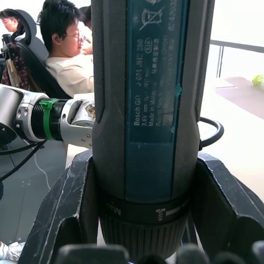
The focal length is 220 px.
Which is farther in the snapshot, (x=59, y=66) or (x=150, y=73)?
(x=59, y=66)

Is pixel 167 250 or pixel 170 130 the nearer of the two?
pixel 170 130

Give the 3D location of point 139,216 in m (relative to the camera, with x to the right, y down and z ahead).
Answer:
(0.002, 0.028, 0.071)

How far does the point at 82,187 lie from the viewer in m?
0.06

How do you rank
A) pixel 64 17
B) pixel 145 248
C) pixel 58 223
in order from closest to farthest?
pixel 58 223 < pixel 145 248 < pixel 64 17

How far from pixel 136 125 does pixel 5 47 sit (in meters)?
1.12

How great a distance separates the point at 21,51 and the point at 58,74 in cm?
19.1

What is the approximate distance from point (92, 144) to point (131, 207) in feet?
0.08

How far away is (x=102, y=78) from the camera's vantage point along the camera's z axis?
0.204 feet

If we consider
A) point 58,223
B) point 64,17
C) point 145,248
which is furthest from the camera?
point 64,17

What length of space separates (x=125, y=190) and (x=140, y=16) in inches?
1.98

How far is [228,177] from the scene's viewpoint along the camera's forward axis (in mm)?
67

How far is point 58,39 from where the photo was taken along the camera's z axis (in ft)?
3.02

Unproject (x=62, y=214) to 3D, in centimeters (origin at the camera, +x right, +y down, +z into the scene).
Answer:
(-1.8, 2.2, 5.7)

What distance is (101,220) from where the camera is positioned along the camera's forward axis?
8.7 cm

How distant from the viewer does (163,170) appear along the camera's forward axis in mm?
65

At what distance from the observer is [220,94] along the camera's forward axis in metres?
0.63

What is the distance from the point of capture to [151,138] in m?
0.06

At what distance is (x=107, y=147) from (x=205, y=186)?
0.03 metres

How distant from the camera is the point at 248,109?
52.3 cm

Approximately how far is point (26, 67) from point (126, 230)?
104.8cm

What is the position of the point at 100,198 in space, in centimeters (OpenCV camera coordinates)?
(-1.1, 2.4, 7.9)

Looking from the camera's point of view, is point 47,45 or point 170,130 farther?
point 47,45
